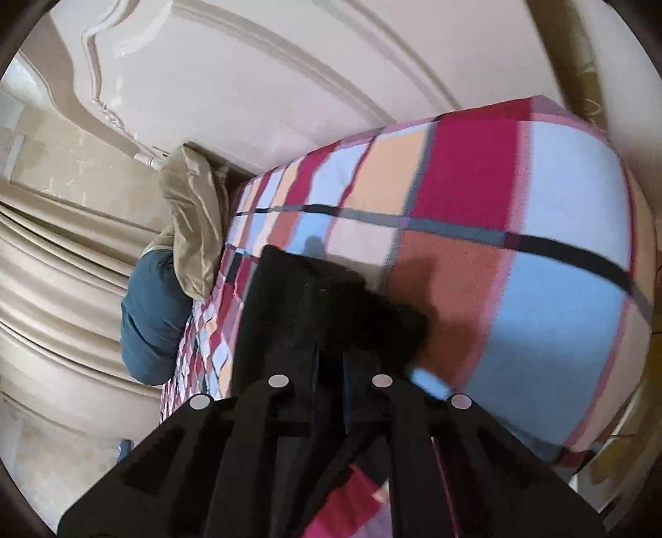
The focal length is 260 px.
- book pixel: book not found
